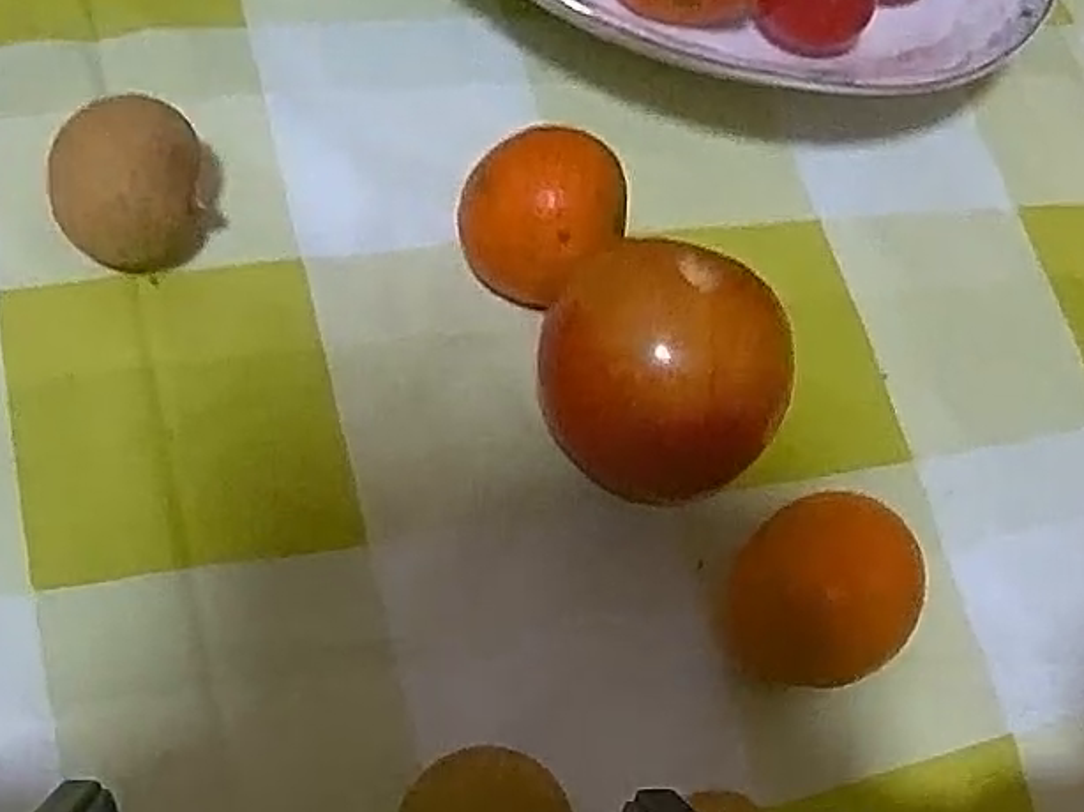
Were the large red tomato seen at (662,368) and the tan longan swapped, would the camera then see the tan longan to the right or left of the large red tomato seen at (662,368)?
Right
Swiping on a touchscreen showing this image from the tan longan straight over to the large red tomato seen at (662,368), would the swipe go right or left?
Right
